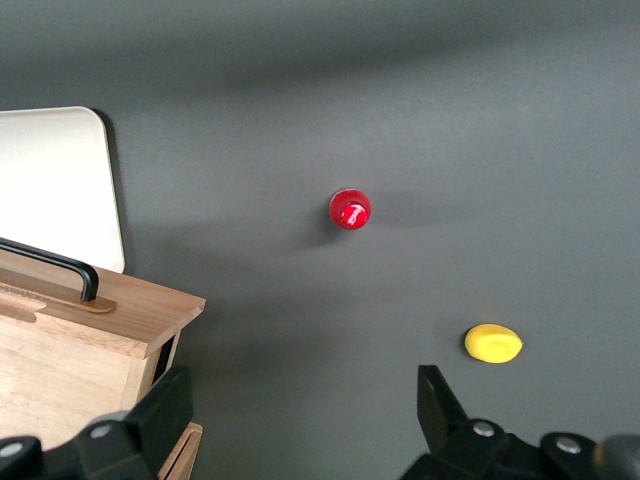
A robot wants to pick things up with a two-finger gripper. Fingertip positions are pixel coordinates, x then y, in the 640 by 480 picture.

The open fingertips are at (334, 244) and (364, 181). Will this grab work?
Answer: Yes

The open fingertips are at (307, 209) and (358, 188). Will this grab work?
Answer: No

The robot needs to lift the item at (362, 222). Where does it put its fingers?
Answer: [[343, 237], [354, 191]]

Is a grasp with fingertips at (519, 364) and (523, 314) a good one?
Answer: No

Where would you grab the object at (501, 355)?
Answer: [[483, 364], [493, 315]]

